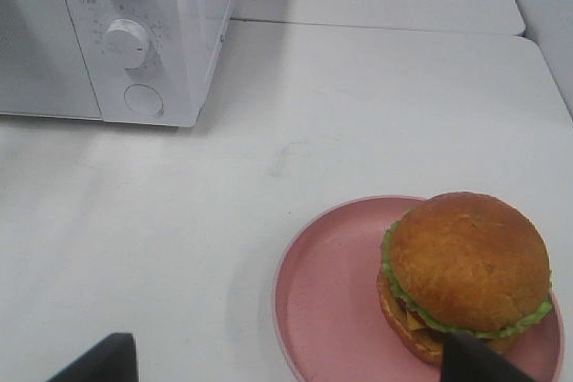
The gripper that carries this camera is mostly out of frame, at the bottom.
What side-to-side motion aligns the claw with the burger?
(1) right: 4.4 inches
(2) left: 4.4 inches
1
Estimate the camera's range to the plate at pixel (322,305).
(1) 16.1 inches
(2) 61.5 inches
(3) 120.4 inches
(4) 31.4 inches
1
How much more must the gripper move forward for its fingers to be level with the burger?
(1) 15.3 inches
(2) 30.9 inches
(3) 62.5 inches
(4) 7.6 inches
4
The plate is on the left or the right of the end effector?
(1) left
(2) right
2
